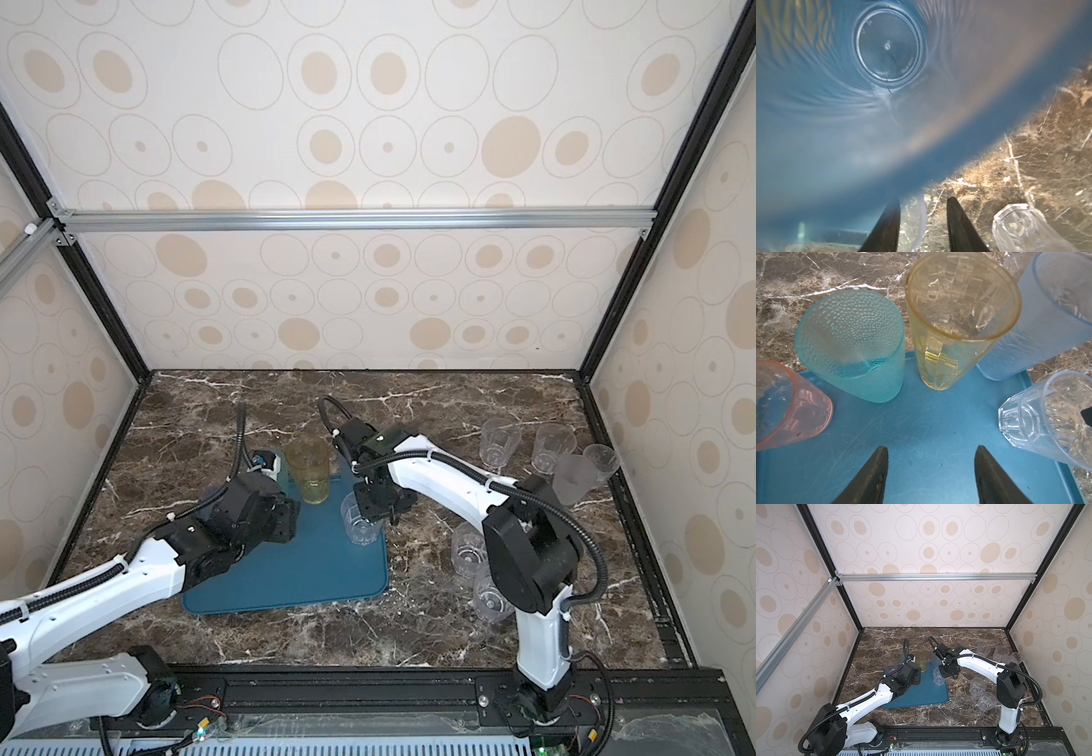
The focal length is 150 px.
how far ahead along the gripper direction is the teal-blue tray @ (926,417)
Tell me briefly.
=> It's 3.9 in.
